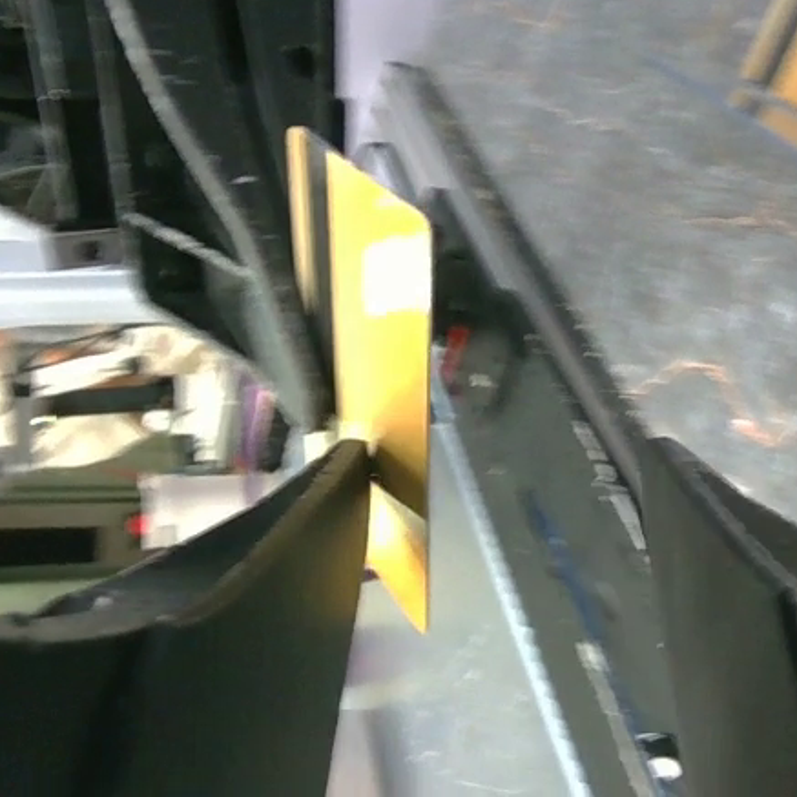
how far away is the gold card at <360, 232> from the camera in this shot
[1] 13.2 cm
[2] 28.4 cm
[1]
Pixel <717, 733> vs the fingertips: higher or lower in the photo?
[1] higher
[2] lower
[2]
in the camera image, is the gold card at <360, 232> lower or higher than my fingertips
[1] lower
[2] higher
[2]
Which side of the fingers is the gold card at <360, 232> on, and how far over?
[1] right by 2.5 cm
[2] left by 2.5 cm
[2]
